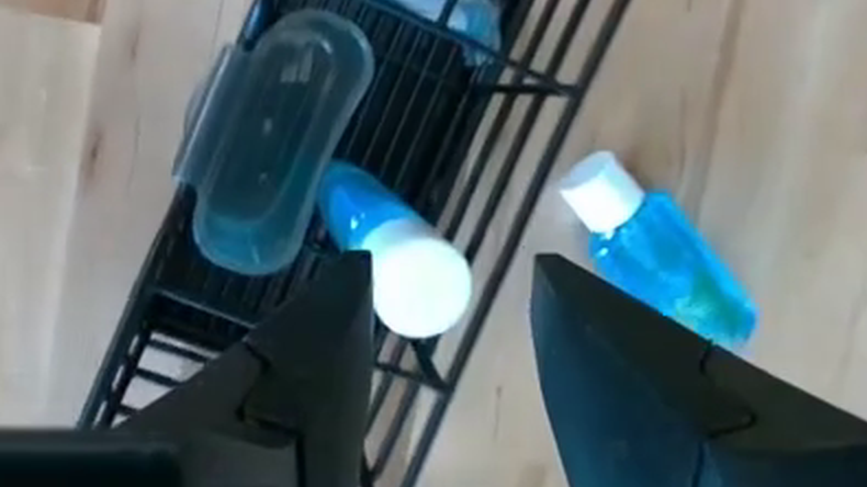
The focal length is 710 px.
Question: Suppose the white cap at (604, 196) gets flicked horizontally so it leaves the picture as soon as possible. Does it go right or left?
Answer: right

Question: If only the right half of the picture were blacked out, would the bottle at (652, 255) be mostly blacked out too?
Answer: yes

